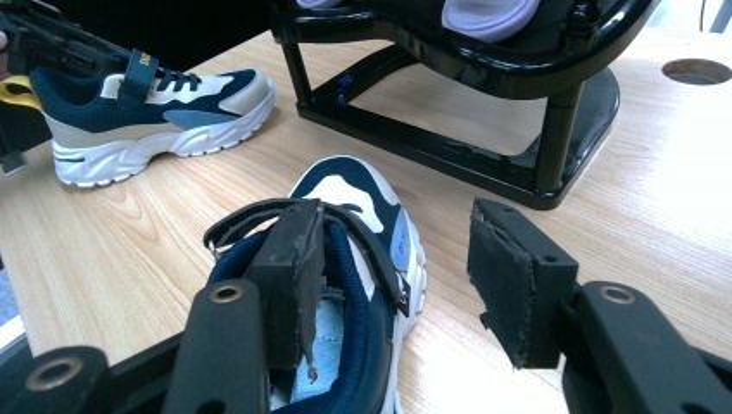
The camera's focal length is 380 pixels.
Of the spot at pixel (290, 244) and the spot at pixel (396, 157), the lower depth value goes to the spot at pixel (290, 244).
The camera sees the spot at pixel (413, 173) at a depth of 0.302 meters.
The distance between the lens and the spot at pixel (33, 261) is 0.307 meters.
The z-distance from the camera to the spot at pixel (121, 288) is 0.269 meters.
